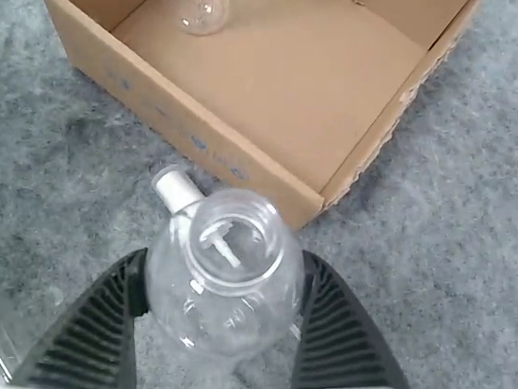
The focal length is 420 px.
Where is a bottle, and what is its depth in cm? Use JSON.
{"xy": [226, 273], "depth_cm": 11.3}
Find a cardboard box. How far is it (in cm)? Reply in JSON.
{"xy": [284, 102], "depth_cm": 23.9}
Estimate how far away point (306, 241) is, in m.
0.217
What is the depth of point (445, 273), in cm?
21.9
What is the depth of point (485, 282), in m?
0.220
